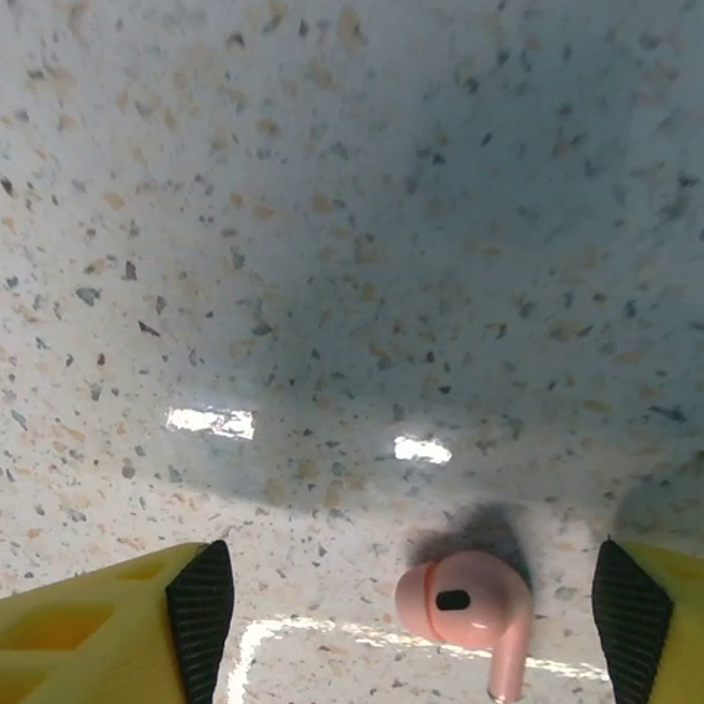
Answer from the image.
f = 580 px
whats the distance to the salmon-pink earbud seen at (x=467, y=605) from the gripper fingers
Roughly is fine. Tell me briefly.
About 1cm.
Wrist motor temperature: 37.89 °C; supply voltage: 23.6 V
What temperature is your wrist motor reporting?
The wrist motor is reporting 37.89 °C.
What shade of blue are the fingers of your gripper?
Your gripper's fingers aren't blue; they are yellow with black ridged pads.
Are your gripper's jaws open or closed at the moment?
Your gripper's jaws are open.
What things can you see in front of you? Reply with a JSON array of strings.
["pink earbud", "speckled surface", "left gripper finger", "right gripper finger"]
